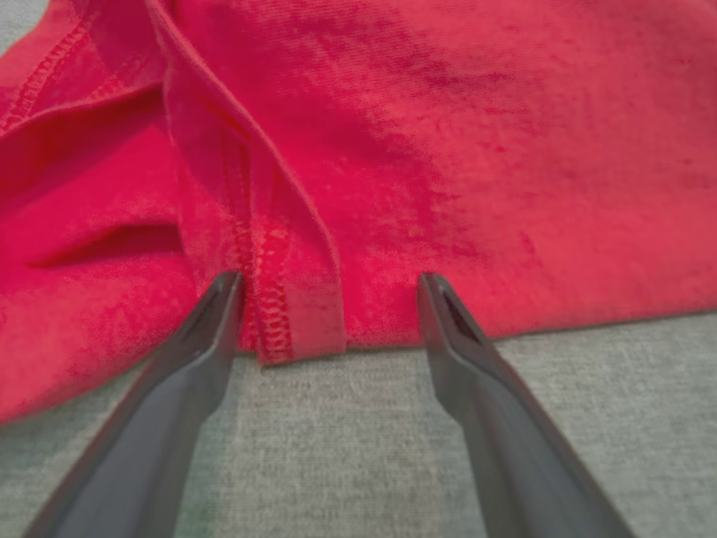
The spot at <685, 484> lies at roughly ten centimetres from the camera.
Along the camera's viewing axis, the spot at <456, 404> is eight centimetres out.
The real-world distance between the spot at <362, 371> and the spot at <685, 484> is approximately eight centimetres.
